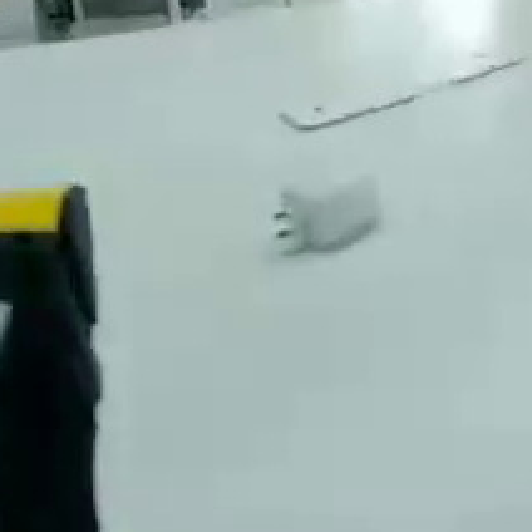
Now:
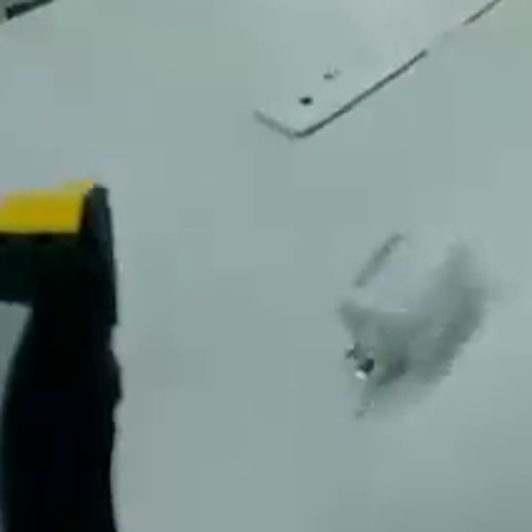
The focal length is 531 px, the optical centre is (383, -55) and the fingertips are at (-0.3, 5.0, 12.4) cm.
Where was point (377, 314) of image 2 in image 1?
[298, 197]
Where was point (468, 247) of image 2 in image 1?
[376, 185]
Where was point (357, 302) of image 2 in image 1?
[291, 187]
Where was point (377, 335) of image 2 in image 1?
[295, 206]
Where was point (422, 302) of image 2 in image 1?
[331, 194]
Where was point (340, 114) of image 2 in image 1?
[340, 121]
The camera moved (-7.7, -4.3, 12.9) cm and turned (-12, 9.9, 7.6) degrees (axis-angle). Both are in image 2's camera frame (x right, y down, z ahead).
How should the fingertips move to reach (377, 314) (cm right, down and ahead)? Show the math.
In image 1: (298, 197)
Lens distortion: too large to triangulate
Depth by eye ≈ 15.4 cm
Right of the camera ≈ -0.2 cm
Down from the camera ≈ 13.1 cm
From the fingertips = (right, down, depth) − fingertips = (-0.2, 13.1, 15.4) − (-0.3, 5.0, 12.4) = (0.1, 8.1, 3.0) cm
Would the fingertips close on that exact spot? no
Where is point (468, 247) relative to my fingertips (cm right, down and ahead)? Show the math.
In image 1: (376, 185)
Lens distortion: significant, but it mostly cancels in the depth
With the camera's turn undone = (376, 185) rotated by (12, -9.9, -7.6) degrees = (310, 68)
Parallax in y = 68 − 247 = -179 px
Pixels from centre = 68 − (-55) = 123 px
Depth = (focal length × move down − pixels from centre × move ahead) / parallax = (531 × (-4.3) − 123 × 12.9) / (-179) = (-2283.3 − 1586.7) / (-179) = -3870 / (-179) = 21.6 cm
Right of the camera ≈ 3.9 cm
Down from the camera ≈ 14.1 cm
From the fingertips = (right, down, depth) − fingertips = (3.9, 14.1, 21.6) − (-0.3, 5.0, 12.4) = (4.2, 9.1, 9.2) cm
Would the fingertips close on that exact spot? no
